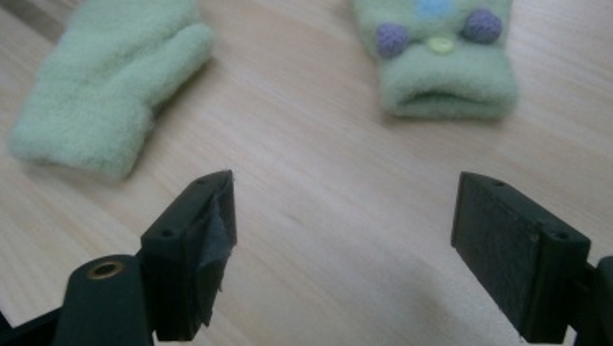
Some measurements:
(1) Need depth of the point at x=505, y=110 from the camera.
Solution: Estimated at 15.0 centimetres.
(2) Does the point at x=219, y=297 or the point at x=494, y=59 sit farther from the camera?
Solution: The more distant is the point at x=494, y=59.
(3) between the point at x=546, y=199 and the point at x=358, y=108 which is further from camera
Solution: The point at x=358, y=108 lies farther out.
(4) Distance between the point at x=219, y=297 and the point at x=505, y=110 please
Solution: About 13.9 centimetres.
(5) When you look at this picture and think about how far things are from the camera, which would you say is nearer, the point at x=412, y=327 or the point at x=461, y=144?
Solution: The point at x=412, y=327, it seems.
